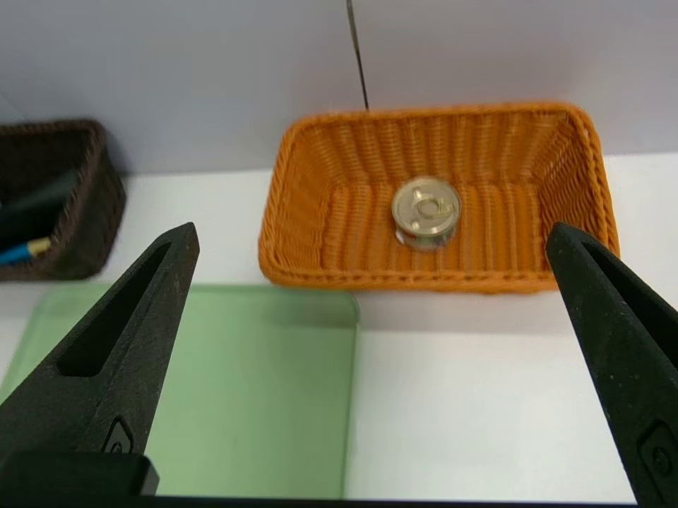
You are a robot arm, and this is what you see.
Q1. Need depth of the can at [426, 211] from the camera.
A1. Seen from the camera, the can at [426, 211] lies at a depth of 44.8 cm.

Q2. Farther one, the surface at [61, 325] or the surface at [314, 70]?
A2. Comparing the surface at [314, 70] and the surface at [61, 325], the more distant object is the surface at [61, 325].

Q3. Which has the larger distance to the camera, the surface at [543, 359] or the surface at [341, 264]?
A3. Of the surface at [543, 359] and the surface at [341, 264], the one farther from the camera is the surface at [341, 264].

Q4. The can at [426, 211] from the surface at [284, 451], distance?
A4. The actual distance between the can at [426, 211] and the surface at [284, 451] is close to 25.8 cm.

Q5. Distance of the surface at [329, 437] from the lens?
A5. The z-distance from the camera to the surface at [329, 437] is 40.2 cm.

